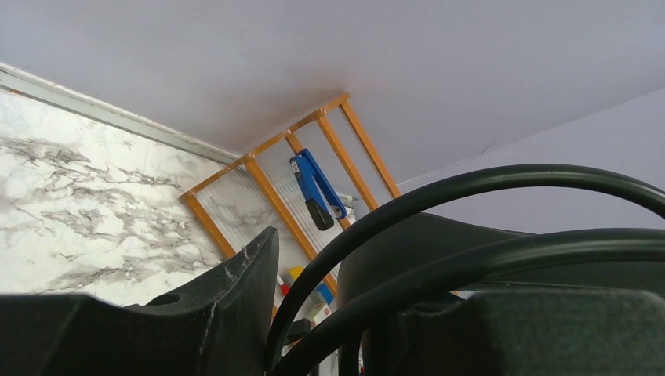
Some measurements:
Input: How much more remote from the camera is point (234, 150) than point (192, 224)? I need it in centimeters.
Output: About 12.1 cm
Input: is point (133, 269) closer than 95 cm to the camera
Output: Yes
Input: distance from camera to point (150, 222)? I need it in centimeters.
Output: About 55.7 cm
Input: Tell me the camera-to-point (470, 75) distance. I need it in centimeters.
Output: About 55.2 cm
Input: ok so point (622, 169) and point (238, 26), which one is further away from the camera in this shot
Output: Point (622, 169)
